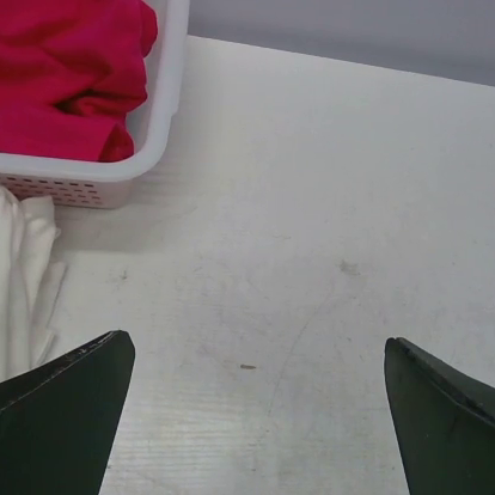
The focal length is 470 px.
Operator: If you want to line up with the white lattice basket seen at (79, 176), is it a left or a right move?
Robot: Left, judging by the image.
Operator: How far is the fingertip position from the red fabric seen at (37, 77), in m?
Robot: I estimate 0.298 m.
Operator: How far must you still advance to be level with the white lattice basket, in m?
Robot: Still 0.158 m.
